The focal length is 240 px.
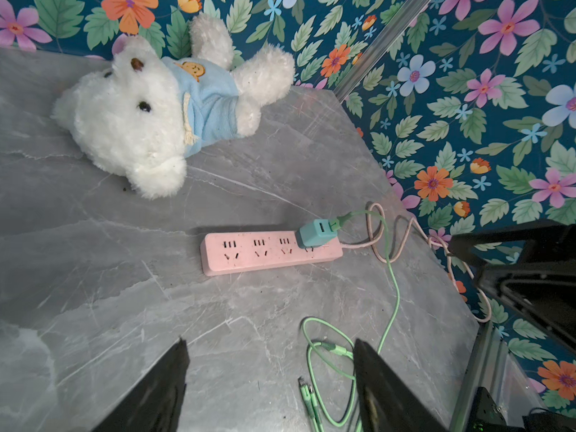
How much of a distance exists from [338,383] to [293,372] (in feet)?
0.248

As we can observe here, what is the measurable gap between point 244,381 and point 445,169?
660 mm

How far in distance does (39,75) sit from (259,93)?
0.273 m

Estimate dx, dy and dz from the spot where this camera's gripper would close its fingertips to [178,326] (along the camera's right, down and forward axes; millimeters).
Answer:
(-112, 58, 154)

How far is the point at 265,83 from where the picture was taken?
0.359 m

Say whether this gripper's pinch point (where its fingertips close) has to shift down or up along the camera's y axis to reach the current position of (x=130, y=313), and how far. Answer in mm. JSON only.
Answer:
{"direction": "down", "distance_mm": 39}

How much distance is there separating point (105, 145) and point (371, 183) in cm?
56.5

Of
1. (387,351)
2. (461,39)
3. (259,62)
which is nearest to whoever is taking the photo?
(259,62)

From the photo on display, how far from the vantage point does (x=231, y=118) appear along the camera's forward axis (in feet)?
0.889

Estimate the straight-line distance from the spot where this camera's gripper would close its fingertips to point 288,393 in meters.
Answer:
0.242

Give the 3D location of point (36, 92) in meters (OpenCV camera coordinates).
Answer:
(-0.296, -0.136, 0.267)

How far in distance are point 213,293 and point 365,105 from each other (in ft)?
2.269

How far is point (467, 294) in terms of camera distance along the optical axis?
65.8cm

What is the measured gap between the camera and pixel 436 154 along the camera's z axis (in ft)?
2.156

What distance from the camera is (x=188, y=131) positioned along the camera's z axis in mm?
271

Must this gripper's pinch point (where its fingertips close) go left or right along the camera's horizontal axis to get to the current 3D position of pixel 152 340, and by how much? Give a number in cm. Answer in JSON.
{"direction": "left", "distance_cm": 12.9}

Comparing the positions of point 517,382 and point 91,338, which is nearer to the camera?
point 91,338

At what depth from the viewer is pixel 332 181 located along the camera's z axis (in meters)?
0.535

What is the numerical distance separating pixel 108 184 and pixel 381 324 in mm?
454

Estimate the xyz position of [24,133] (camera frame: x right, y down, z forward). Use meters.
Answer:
(-0.281, -0.083, 0.242)

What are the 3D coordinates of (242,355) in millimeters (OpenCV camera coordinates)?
(-53, 150, 275)

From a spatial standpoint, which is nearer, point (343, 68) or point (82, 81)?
point (82, 81)

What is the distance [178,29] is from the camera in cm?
37.5

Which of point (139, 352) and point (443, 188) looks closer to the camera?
point (139, 352)

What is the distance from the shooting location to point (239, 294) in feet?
0.996

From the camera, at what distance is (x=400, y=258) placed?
554mm

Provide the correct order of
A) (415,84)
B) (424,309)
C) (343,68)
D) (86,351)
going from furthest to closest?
(343,68)
(415,84)
(424,309)
(86,351)
